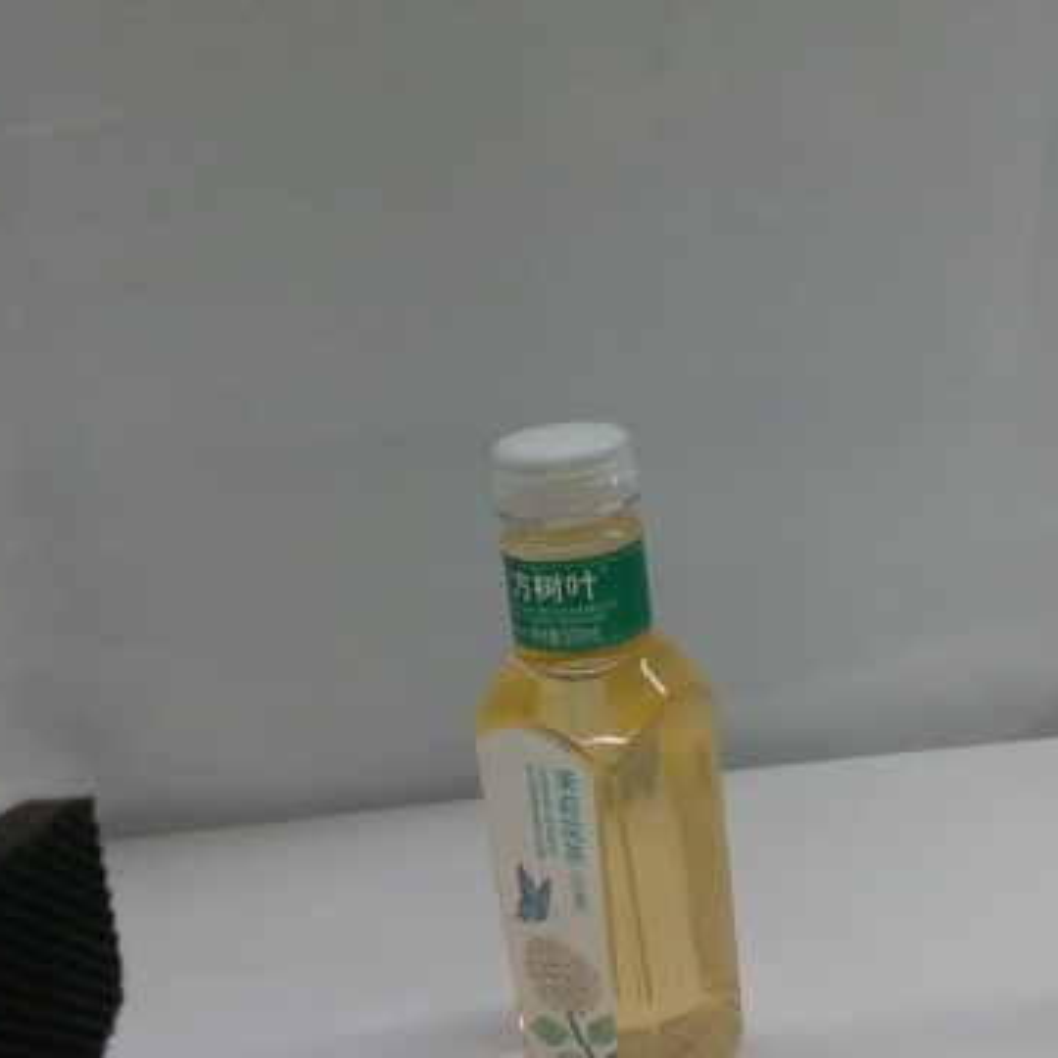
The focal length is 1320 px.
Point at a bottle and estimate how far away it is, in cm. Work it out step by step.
Pixel: (595, 730)
Edges: (480, 754), (715, 734)
Size in the image = sqrt((715 - 480)**2 + (754 - 734)**2) = 236 px
Physical size ~ 6.8 cm
Distance from the camera = focal length * physical size / size in the image = 1320 * 6.8 / 236 = 38.0 cm
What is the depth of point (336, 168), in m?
0.538
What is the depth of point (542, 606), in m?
0.353
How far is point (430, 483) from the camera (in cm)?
58.1
